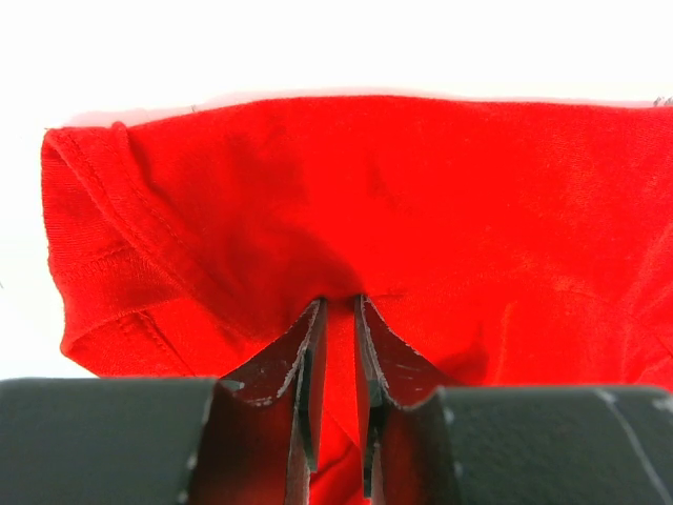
What is the distance between the camera and the red cloth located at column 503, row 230? 14.2 cm.
Before grasping the red cloth, should you move the gripper right? Write 1 for yes and 0 for no. 1
